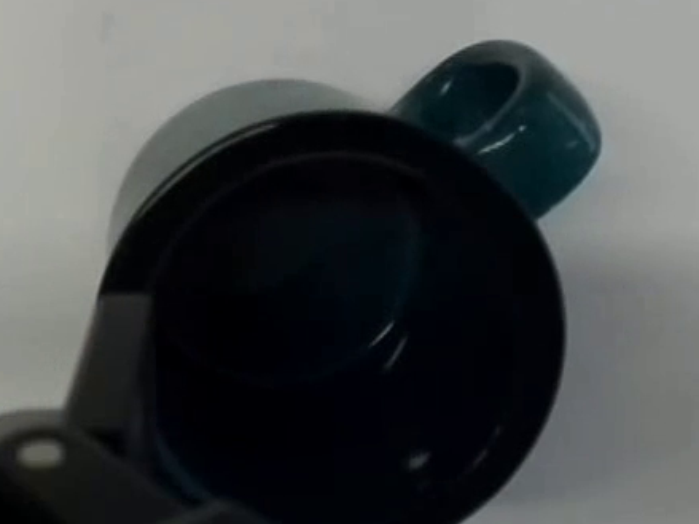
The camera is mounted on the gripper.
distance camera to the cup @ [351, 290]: 30.5 centimetres
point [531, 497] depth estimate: 37.8 centimetres
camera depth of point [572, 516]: 38.3 centimetres
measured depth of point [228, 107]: 27.8 centimetres
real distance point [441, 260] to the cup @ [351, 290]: 3.3 centimetres
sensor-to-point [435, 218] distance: 26.9 centimetres
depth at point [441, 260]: 28.1 centimetres
